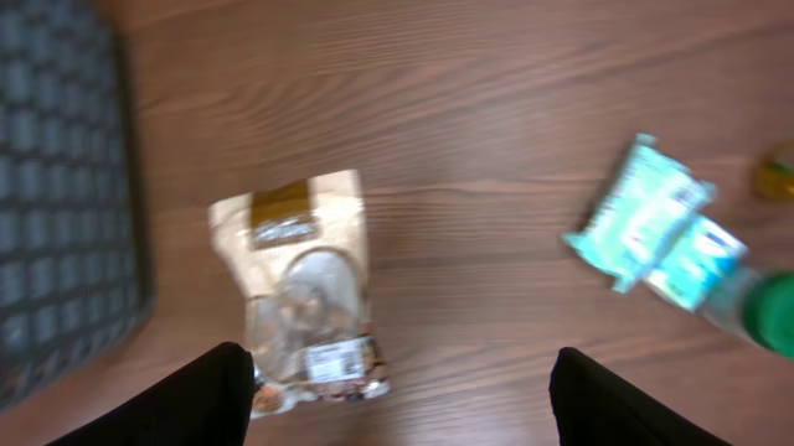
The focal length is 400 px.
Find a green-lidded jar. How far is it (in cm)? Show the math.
Pixel: (748, 307)
Opposite edges: (745, 338), (751, 269)
Span in pixels = √((751 - 745)² + (338 - 269)²) = 69 px
Actual span ≈ 5.7 cm
Distance from the camera = focal length × actual span / span in pixels = 400 × 5.7 / 69 = 33.0 cm
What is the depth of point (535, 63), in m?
0.385
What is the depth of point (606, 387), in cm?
7.4
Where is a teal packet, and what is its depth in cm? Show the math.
Pixel: (654, 198)
Opposite edges: (593, 264), (678, 162)
Span in pixels = √((678 - 593)² + (264 - 162)²) = 133 px
Actual span ≈ 11.8 cm
Distance from the camera = focal length × actual span / span in pixels = 400 × 11.8 / 133 = 35.5 cm
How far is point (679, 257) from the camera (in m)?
0.355
